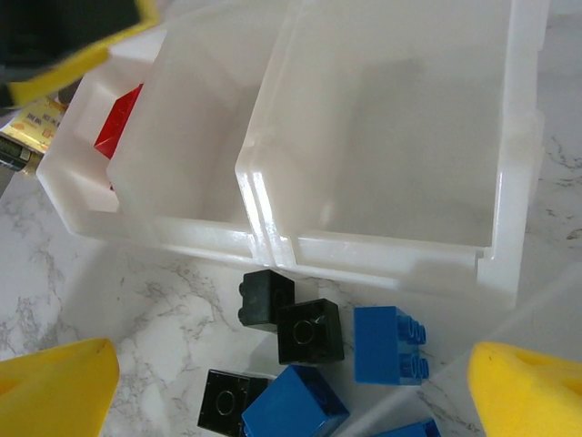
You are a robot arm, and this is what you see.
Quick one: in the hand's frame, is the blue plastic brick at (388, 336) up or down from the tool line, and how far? down by 1.4 in
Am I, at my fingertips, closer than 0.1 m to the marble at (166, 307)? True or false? false
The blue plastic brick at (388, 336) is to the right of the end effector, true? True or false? true
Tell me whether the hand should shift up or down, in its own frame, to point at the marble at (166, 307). down
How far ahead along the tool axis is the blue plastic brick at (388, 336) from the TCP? 1.9 in
